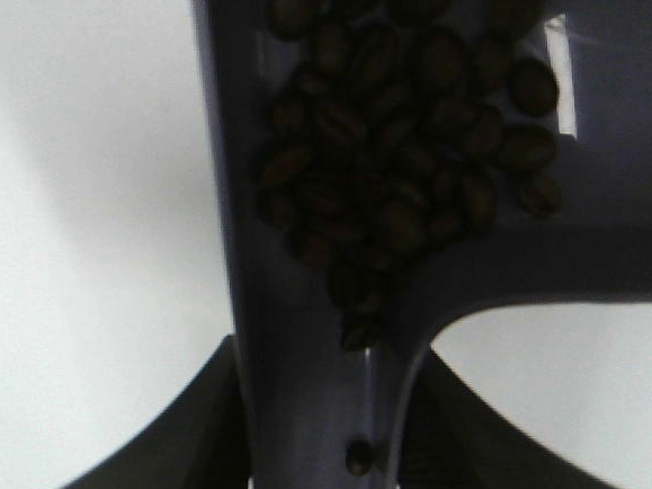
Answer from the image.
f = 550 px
The spot at <389, 177> lies at roughly 0.109 meters from the camera.
When the spot at <329, 303> and the spot at <398, 91> are compared by camera distance, the farther is the spot at <329, 303>.
Taking depth into account, the spot at <250, 273> and the spot at <389, 177> are 0.039 meters apart.
Given the spot at <250, 273> and the spot at <479, 53>, the farther one from the lens is the spot at <250, 273>.
